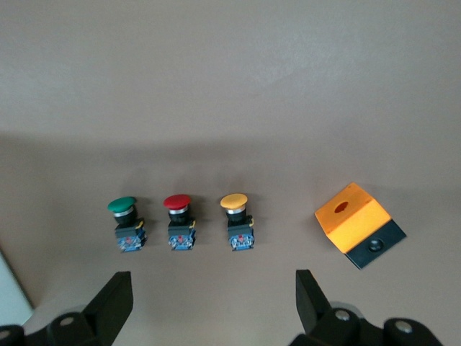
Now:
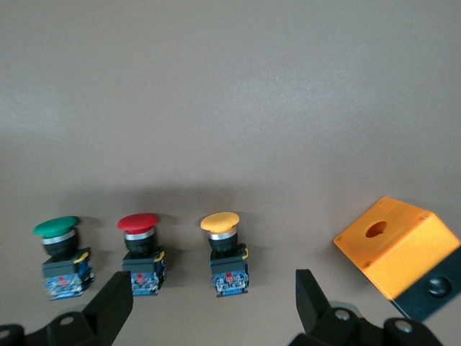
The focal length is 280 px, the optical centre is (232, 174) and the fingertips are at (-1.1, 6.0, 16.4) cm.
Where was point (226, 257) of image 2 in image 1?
[238, 225]
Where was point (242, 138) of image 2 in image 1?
[249, 140]
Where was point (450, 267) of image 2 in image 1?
[383, 233]
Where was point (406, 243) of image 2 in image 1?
[355, 218]
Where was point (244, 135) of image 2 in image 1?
[251, 139]
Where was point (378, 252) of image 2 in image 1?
[337, 223]
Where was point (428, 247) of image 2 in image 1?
[369, 220]
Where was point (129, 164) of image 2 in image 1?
[168, 160]
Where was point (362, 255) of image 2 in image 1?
[329, 225]
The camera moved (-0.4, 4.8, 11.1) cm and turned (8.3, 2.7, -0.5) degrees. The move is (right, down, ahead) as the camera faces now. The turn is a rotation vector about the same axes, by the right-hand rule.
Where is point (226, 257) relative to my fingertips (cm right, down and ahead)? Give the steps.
In image 1: (238, 225)
Lens distortion: small
Corrected for the turn = (238, 225) rotated by (-8.3, -2.7, 0.5) degrees = (224, 268)
Shift in y = 268 − 257 = 11 px
Pixels from centre = 268 − 174 = 94 px
Depth = (focal length × move down − pixels from centre × move ahead) ÷ shift = (280 × 4.8 − 94 × 11.1) ÷ 11 = (1344 − 1043.4) ÷ 11 = 300.6 ÷ 11 = 27.3 cm
Right of the camera = (x − centre x) × depth ÷ focal length = (226 − 232) × 27.3 ÷ 280 = -0.6 cm
Down from the camera = (y − centre y) × depth ÷ focal length = (257 − 174) × 27.3 ÷ 280 = 8.1 cm
From the fingertips = (right, down, depth) − fingertips = (-0.6, 8.1, 27.3) − (-1.1, 6.0, 16.4) = (0.5, 2.1, 10.9) cm
Would closing now pinch that exact spot? no
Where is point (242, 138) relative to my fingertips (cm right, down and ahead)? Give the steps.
In image 1: (249, 140)
Lens distortion: small
Corrected for the turn = (249, 140) rotated by (-8.3, -2.7, 0.5) degrees = (236, 181)
Shift in y = 181 − 138 = 43 px
Pixels from centre = 181 − 174 = 7 px
Depth = (focal length × move down − pixels from centre × move ahead) ÷ shift = (280 × 4.8 − 7 × 11.1) ÷ 43 = (1344 − 77.7) ÷ 43 = 1266.3 ÷ 43 = 29.4 cm
Right of the camera = (x − centre x) × depth ÷ focal length = (242 − 232) × 29.4 ÷ 280 = 1.1 cm
Down from the camera = (y − centre y) × depth ÷ focal length = (138 − 174) × 29.4 ÷ 280 = -3.8 cm
From the fingertips = (right, down, depth) − fingertips = (1.1, -3.8, 29.4) − (-1.1, 6.0, 16.4) = (2.2, -9.8, 13.0) cm
Would closing now pinch that exact spot? no
